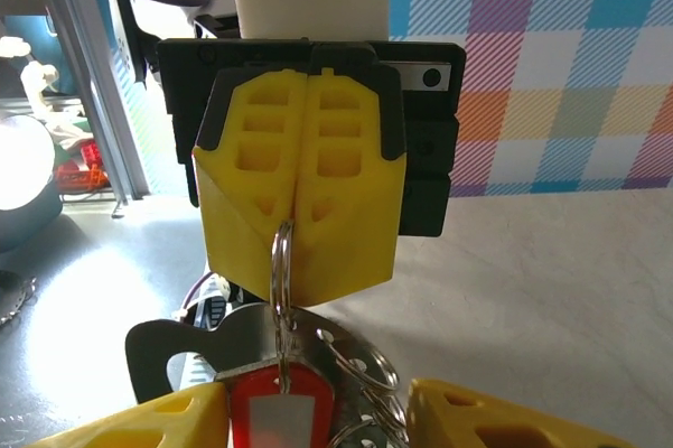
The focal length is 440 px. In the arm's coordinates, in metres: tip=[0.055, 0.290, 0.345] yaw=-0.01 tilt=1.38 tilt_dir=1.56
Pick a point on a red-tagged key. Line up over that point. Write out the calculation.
Red-tagged key: at (281, 429)
Where the gripper would land: (316, 406)
Offset right in the image ≈ -0.007 m
Offset up in the image ≈ -0.001 m
Image right, in the arm's axes = (cos(yaw), sin(yaw)) = (cos(-0.01), sin(-0.01)) = (1.000, -0.010)
Image up, in the arm's axes = (-sin(yaw), cos(yaw)) = (0.010, 1.000)
Move = offset right × image right + offset up × image up = -0.007 × (1.000, -0.010) + (-0.001) × (0.010, 1.000) = (-0.007, -0.001) m
Goal = tip + move = (0.055, 0.290) + (-0.007, -0.001) = (0.048, 0.289) m
Distance to move = √((-0.007)² + (-0.001)²) = 0.007 m
Lined up to begin with (within 0.02 m)? 0.007 < 0.02, so yes
